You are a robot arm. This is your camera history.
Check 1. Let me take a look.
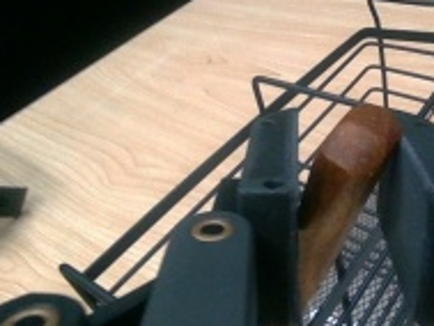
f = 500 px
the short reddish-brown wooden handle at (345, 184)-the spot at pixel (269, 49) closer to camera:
short reddish-brown wooden handle at (345, 184)
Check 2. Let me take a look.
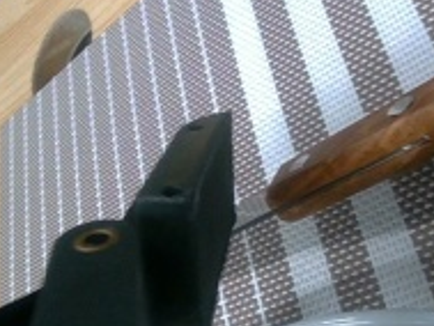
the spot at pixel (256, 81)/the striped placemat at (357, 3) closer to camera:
striped placemat at (357, 3)
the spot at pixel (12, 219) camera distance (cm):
24.2
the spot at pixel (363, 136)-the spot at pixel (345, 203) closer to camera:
spot at pixel (363, 136)
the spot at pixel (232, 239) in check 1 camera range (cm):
7.0
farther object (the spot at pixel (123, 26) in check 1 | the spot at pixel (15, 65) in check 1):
spot at pixel (123, 26) in check 1
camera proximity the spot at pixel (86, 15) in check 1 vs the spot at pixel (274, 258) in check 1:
spot at pixel (274, 258) in check 1
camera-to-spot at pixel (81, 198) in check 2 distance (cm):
20.6
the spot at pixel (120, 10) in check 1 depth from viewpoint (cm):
136.7
